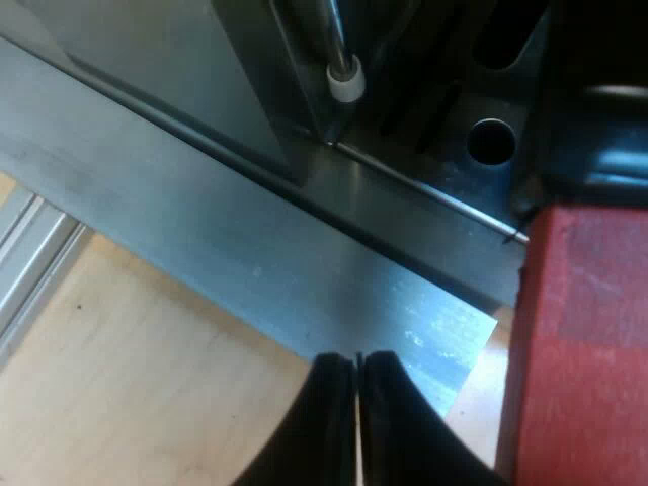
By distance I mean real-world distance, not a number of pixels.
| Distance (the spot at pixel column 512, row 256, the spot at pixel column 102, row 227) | 164 mm |
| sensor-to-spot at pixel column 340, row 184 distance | 246 mm |
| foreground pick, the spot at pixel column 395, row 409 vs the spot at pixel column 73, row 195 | the spot at pixel column 395, row 409 |
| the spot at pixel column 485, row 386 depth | 274 mm |
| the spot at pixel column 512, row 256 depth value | 233 mm |
